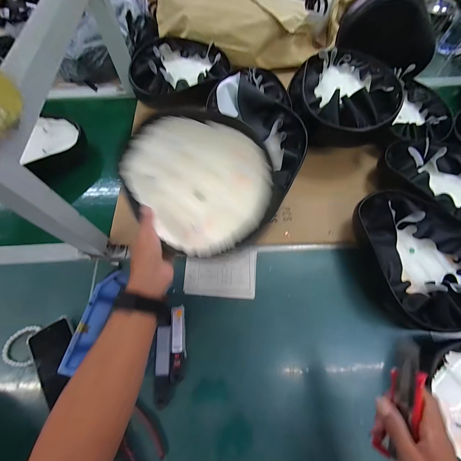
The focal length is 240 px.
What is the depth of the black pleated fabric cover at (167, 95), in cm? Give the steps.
Edges: (129, 70), (233, 70)
Actual span: about 29.1 cm
Span in pixels = 233 - 129 = 104 px
Distance from the camera = focal length * actual span / span in pixels = 240 * 29.1 / 104 = 67.2 cm
